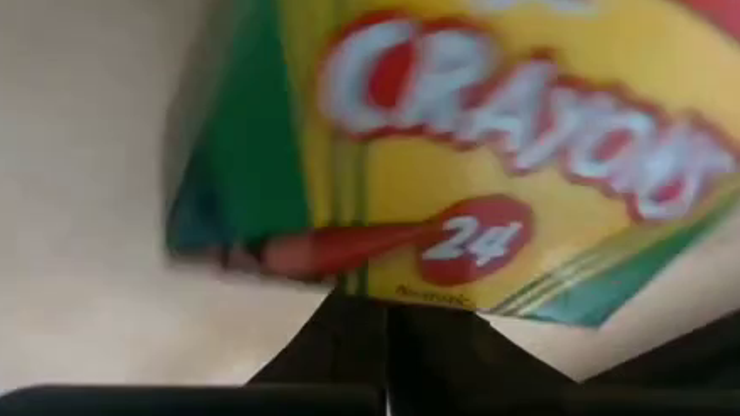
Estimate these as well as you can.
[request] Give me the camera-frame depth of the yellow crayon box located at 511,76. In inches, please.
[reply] 2.9 in
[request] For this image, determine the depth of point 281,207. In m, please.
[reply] 0.080 m
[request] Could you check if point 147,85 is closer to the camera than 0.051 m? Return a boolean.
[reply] False
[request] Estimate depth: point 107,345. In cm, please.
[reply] 11.5 cm
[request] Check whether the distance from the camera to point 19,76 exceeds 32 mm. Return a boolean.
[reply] True
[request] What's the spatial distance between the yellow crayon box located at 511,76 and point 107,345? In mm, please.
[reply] 98 mm
